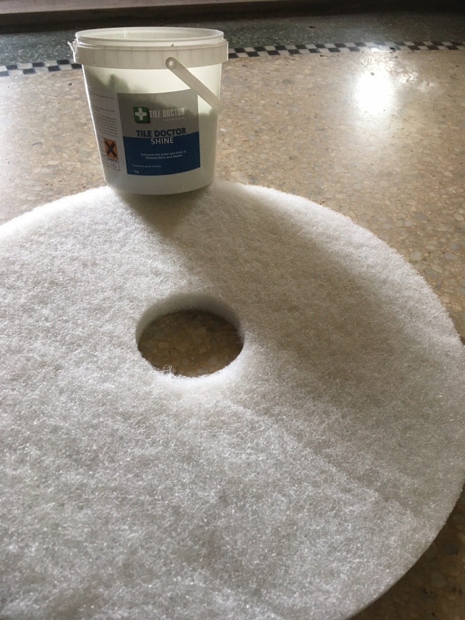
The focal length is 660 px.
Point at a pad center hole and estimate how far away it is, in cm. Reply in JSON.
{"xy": [190, 343], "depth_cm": 53.6}
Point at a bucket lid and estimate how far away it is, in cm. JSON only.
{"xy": [149, 46], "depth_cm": 51.2}
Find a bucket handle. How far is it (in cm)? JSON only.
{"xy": [195, 84], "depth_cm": 53.8}
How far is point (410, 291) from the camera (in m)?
0.560
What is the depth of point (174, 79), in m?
0.539
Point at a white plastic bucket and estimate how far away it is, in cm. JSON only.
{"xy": [154, 104], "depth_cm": 54.5}
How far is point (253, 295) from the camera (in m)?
0.545
